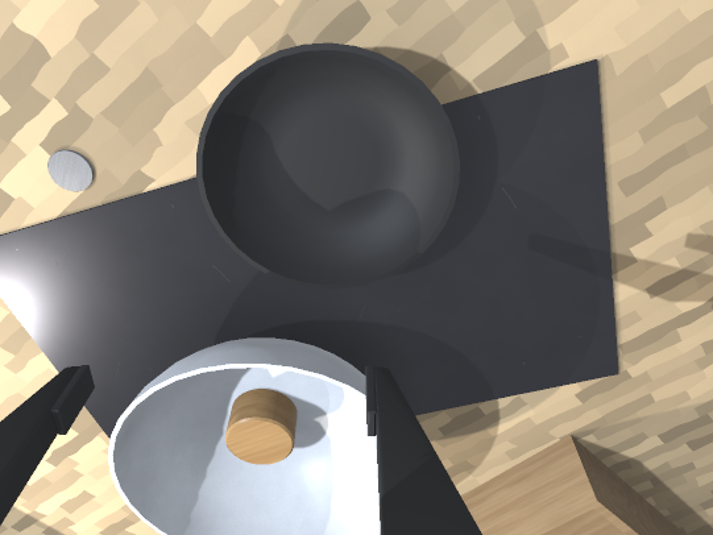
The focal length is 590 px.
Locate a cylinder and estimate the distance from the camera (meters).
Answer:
[261,427], 0.390 meters

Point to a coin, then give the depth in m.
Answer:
(70, 170), 0.327 m

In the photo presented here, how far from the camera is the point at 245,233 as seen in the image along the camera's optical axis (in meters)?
0.327

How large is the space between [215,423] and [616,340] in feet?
0.938

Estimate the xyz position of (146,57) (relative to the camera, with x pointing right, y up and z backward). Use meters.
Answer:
(-0.106, 0.106, -0.297)

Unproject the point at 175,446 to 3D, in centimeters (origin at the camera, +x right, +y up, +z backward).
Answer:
(-12.7, -12.6, -40.9)

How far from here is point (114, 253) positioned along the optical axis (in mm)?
356

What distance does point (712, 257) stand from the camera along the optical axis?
363 millimetres

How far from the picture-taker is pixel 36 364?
40.7 centimetres

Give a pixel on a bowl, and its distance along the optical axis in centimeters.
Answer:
(236,496), 43.0 centimeters

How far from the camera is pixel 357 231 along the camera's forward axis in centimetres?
34.1

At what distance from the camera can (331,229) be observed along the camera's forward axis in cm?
34.2

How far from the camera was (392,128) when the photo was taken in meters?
0.311

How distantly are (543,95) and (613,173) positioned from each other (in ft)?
0.212

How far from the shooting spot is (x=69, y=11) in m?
0.285
